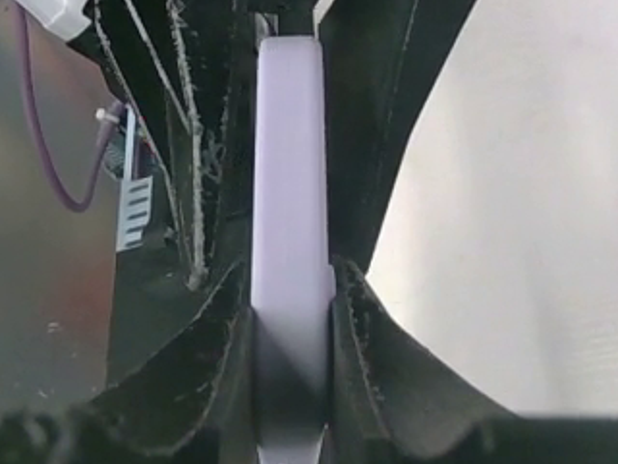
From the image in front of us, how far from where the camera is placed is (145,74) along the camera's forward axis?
0.617 ft

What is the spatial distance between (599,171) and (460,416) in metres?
0.387

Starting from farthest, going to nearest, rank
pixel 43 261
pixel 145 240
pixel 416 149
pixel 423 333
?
1. pixel 43 261
2. pixel 145 240
3. pixel 416 149
4. pixel 423 333

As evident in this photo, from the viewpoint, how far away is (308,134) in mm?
128

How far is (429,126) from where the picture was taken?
48.5cm

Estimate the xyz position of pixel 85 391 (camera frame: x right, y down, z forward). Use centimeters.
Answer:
(-15.1, 10.7, 51.4)

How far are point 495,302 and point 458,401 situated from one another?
1.166 feet

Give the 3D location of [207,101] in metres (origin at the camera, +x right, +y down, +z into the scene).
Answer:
(-0.021, -0.027, 0.152)

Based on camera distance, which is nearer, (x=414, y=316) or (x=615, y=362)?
(x=615, y=362)

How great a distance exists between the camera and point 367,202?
0.175m

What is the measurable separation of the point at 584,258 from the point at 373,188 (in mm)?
276

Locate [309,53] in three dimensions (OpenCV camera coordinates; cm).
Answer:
(0.0, -3.3, 13.6)

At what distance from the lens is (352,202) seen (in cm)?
18.0

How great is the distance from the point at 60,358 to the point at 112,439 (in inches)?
20.74

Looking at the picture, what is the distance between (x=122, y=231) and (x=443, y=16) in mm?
432

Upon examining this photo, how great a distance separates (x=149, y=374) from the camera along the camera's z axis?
91 millimetres

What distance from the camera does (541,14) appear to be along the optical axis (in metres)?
0.482

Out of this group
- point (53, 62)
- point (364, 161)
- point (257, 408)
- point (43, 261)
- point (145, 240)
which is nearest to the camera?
point (257, 408)

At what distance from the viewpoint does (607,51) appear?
45.3 cm

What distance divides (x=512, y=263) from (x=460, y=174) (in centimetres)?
6.7

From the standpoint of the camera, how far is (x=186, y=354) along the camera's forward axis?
0.317 feet

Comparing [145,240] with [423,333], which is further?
[145,240]

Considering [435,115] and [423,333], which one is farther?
[435,115]
